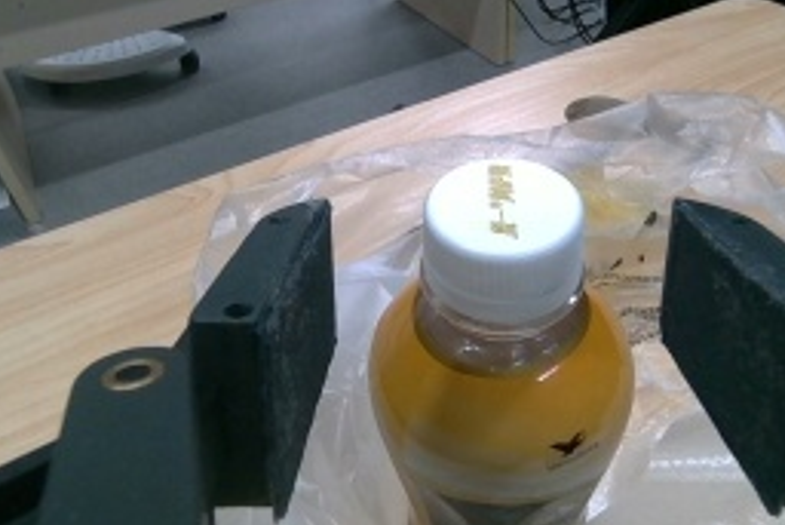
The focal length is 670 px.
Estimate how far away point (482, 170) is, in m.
0.13
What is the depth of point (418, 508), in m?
0.16
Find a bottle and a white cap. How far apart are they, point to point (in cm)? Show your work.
Bottle: at (498, 373), depth ≈ 12.7 cm
White cap: at (504, 204), depth ≈ 12.3 cm
Offset in the image plane ≈ 3.2 cm
Depth offset = 12.7 − 12.3 = 0.4 cm
Distance = √(offset in the image plane² + depth offset²) = √(3.2² + 0.4²) = 3.2 cm
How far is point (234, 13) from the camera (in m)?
2.12
